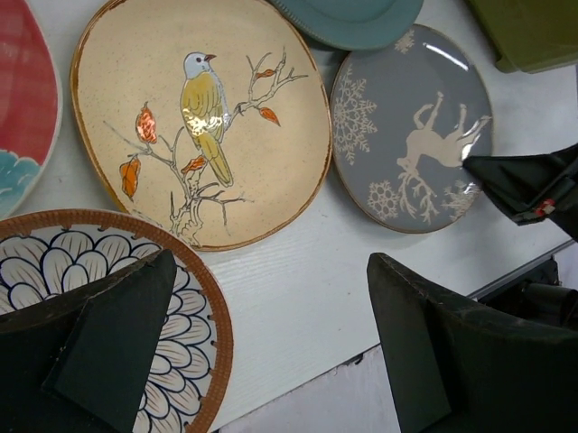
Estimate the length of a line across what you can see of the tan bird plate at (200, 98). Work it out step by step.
Physical span ≈ 19.2 cm
Edges: (79, 124), (329, 124)
Span in pixels = 329 - 79 = 250 px
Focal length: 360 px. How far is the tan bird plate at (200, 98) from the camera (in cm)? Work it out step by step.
Distance from the camera = focal length × physical span / span in pixels = 360 × 19.2 / 250 = 27.6 cm
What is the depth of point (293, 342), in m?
0.33
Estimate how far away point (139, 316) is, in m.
0.12
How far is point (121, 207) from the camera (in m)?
0.23
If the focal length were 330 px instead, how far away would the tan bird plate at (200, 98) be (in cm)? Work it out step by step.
Distance from the camera = focal length × physical span / span in pixels = 330 × 19.2 / 250 = 25.3 cm
